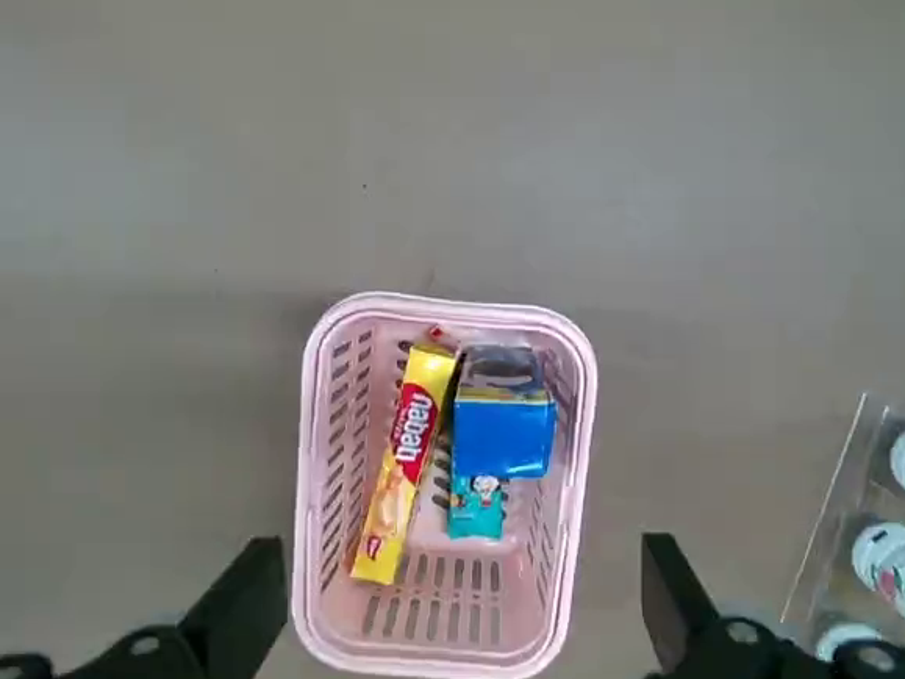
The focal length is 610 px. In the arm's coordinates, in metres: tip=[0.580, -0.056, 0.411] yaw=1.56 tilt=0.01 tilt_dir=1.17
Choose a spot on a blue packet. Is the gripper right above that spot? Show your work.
Blue packet: pixel (505, 416)
Going straight down, the gripper lands at: (488, 331)
Offset right in the picture: about 0.012 m
Offset up in the picture: about -0.033 m
Picture right, in the arm's axes = (cos(yaw), sin(yaw)) = (cos(1.56), sin(1.56)) = (0.011, 1.000)
Picture up, in the arm's axes = (-sin(yaw), cos(yaw)) = (-1.000, 0.011)
Move = offset right * picture right + offset up * picture up = 0.012 * (0.011, 1.000) + (-0.033) * (-1.000, 0.011) = (0.033, 0.012) m
Target = tip + move = (0.580, -0.056) + (0.033, 0.012) = (0.613, -0.044) m
Length of the move = sqrt(0.033^2 + 0.012^2) = 0.035 m
Lined up (within 0.02 m)? 0.035 >= 0.02, so no
